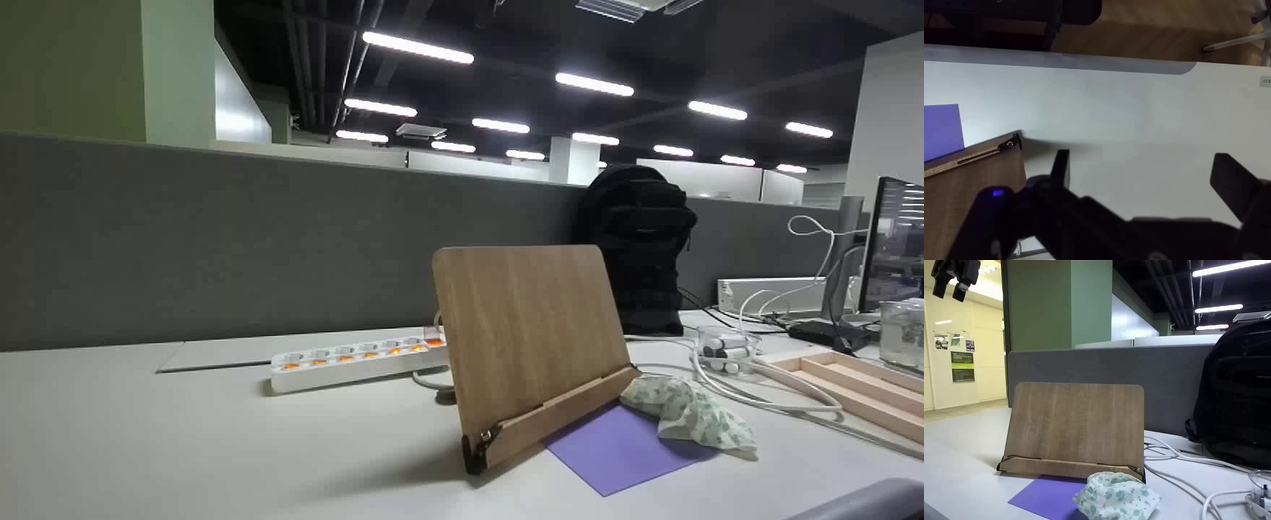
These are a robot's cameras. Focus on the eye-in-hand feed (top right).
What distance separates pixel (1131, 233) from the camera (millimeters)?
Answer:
About 78 mm from the camera.
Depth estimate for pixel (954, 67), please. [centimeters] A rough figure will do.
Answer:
Roughly 54 cm.
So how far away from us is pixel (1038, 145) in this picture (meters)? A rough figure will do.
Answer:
Pixel (1038, 145) sits about 0.61 m away.
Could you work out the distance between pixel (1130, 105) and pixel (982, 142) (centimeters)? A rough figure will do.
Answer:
They're about 36 cm apart.
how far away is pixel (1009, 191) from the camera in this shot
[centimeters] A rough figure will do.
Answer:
Around 11 cm.
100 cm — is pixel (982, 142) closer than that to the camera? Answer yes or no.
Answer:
yes
